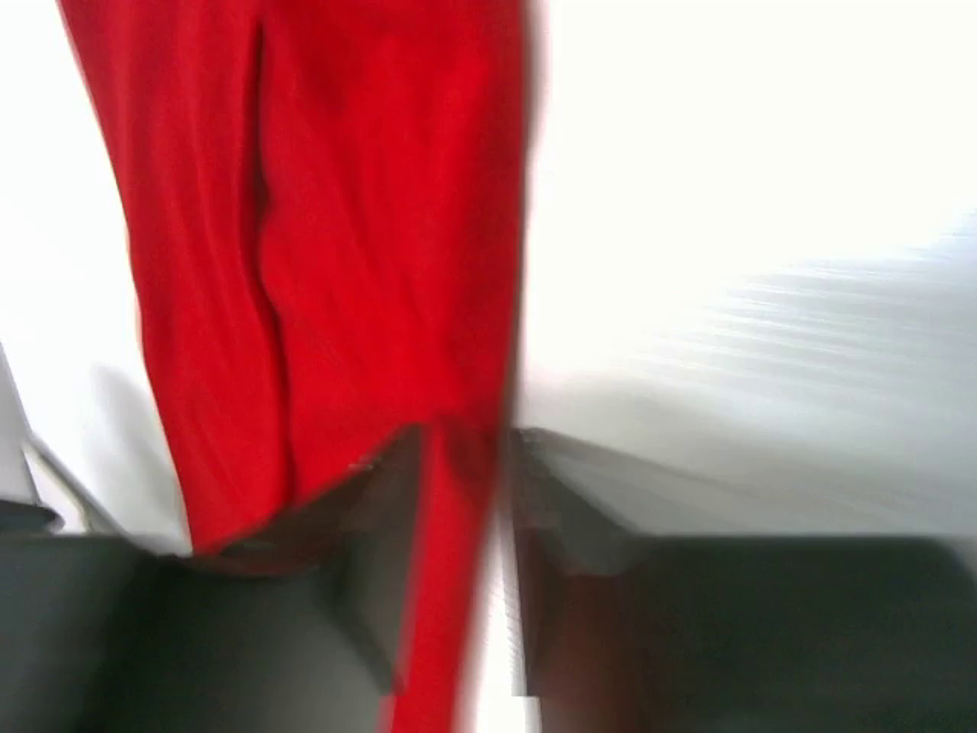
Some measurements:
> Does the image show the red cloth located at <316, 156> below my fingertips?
No.
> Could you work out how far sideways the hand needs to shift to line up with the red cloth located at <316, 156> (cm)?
My estimate is 4.0 cm left.
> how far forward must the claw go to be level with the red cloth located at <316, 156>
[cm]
Still 6.4 cm.
